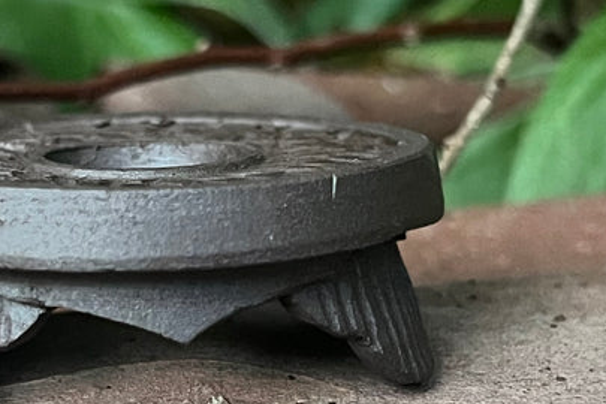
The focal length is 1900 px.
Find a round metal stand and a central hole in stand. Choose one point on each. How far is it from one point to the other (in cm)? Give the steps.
Round metal stand: at (130, 232), depth ≈ 17.8 cm
Central hole in stand: at (153, 156), depth ≈ 21.4 cm
Gap in the image plane ≈ 0.7 cm
Depth gap = 21.4 − 17.8 = 3.6 cm
Distance = √(gap in the image plane² + depth gap²) = √(0.7² + 3.6²) = 3.7 cm
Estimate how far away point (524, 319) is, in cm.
21.9
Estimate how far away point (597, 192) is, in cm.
27.1
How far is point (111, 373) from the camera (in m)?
0.200
